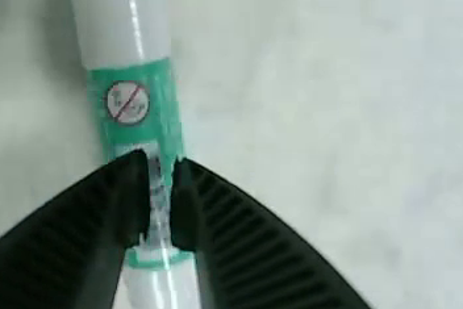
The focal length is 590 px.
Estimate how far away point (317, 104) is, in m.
0.160
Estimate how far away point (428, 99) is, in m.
0.160
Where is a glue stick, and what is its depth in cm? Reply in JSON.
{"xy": [120, 1], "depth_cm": 13.8}
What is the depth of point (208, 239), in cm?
10.8
